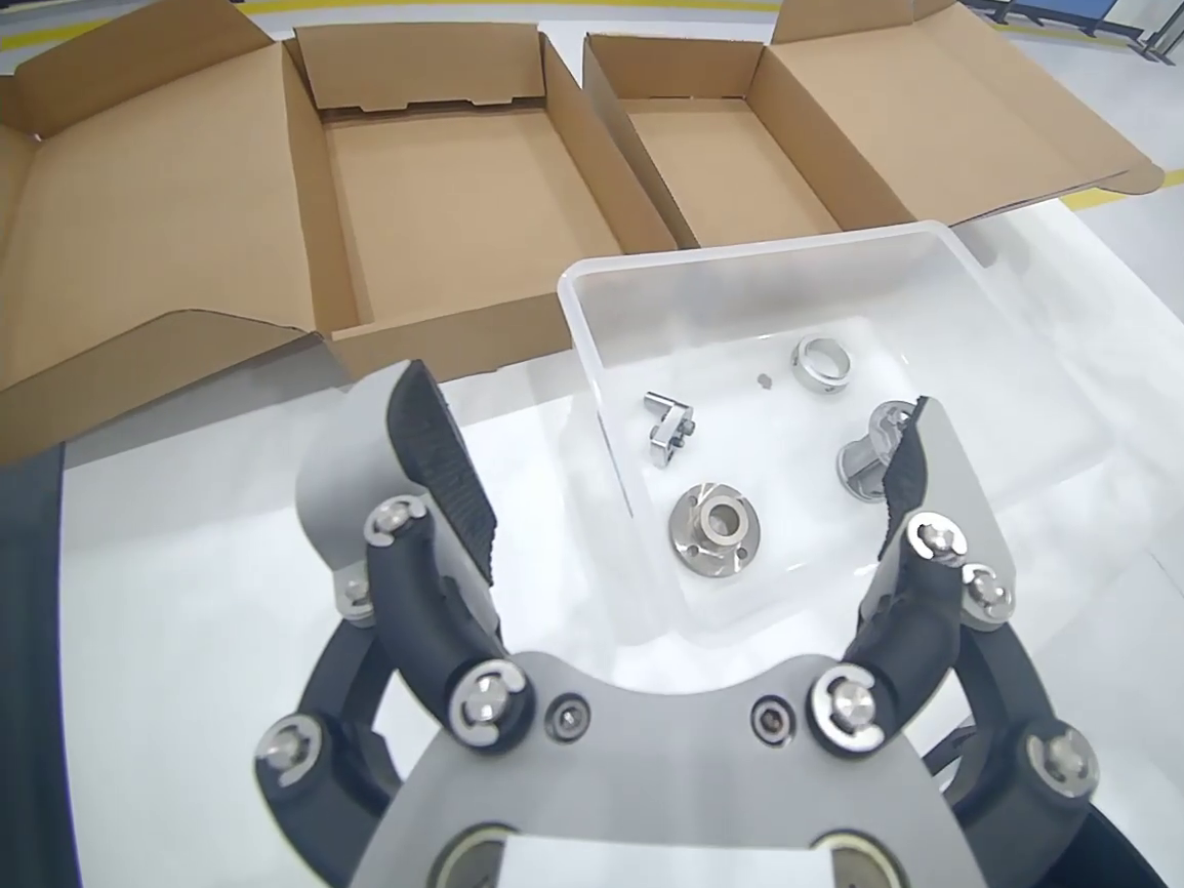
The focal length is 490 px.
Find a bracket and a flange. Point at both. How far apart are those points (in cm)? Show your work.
Bracket: at (663, 432), depth ≈ 31.8 cm
Flange: at (718, 529), depth ≈ 29.8 cm
Offset across the image ≈ 6.6 cm
Depth offset = 31.8 - 29.8 = 2.0 cm
Total distance = sqrt(offset across the image^2 + depth offset^2) = sqrt(6.6^2 + 2.0^2) = 6.9 cm
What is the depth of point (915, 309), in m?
0.399
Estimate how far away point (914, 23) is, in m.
0.570
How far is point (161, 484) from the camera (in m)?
0.265
